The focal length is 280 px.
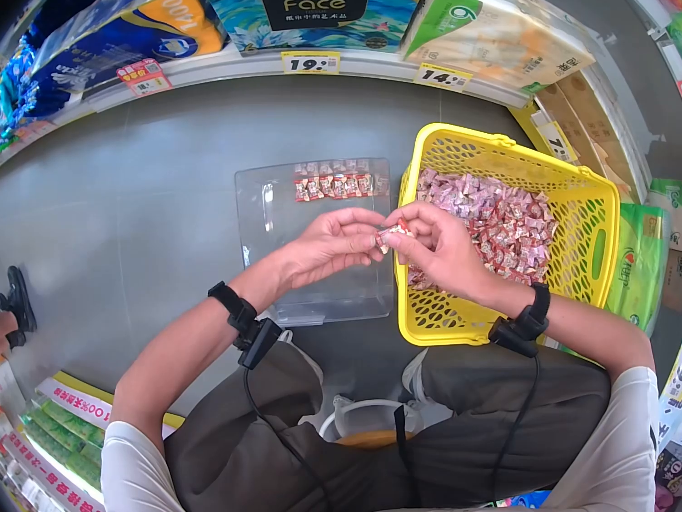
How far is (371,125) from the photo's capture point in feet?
1.884

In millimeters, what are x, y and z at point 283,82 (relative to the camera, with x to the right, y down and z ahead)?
(-125, -357, 491)

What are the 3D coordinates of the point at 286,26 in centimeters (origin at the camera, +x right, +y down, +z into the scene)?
(-8.9, -33.9, 30.4)

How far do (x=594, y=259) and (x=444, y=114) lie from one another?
18.43 inches

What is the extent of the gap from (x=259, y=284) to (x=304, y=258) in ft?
0.209

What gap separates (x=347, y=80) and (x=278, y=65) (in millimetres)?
161

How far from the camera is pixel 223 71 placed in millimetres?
408

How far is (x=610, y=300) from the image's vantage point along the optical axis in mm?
365

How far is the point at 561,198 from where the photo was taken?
1.599 feet

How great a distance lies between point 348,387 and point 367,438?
0.170m

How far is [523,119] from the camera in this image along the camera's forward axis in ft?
1.619

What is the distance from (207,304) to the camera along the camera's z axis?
0.921ft

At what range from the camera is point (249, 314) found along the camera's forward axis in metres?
0.307

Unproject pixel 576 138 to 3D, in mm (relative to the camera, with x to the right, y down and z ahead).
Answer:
(468, -248, 376)

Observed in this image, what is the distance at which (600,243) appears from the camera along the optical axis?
0.392 metres

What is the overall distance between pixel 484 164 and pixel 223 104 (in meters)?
0.571

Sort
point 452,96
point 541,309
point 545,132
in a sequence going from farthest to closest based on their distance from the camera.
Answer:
point 452,96 > point 545,132 > point 541,309

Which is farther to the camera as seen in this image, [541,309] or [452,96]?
[452,96]

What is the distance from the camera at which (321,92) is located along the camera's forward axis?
51.4 cm

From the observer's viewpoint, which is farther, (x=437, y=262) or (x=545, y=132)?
(x=545, y=132)

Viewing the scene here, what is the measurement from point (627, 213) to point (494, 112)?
387mm

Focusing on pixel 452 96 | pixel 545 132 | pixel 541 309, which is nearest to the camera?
pixel 541 309

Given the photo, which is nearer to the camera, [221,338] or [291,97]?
[221,338]
